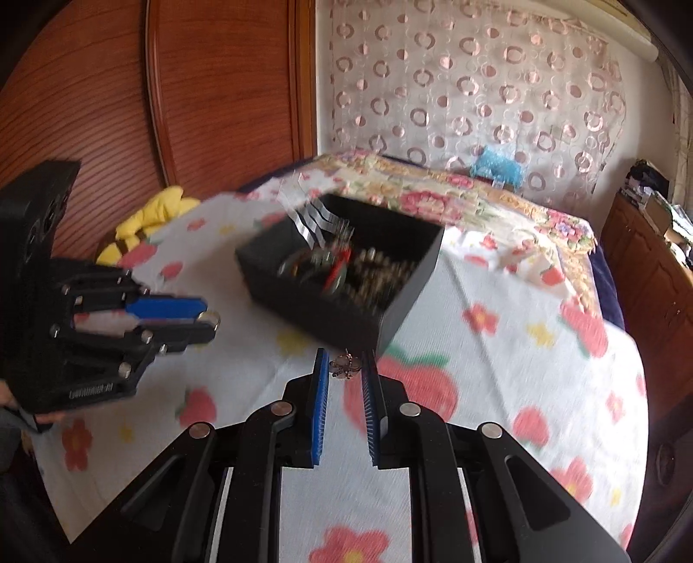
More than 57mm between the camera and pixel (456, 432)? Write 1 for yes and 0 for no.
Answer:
1
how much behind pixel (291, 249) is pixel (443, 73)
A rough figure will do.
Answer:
Around 1051mm.
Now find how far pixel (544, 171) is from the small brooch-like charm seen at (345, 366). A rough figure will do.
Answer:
Around 2071mm.
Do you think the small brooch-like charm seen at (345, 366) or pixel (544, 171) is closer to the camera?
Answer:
The small brooch-like charm seen at (345, 366).
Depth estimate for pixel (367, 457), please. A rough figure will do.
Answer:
Around 140mm.
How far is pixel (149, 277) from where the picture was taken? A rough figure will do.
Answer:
Around 263mm.
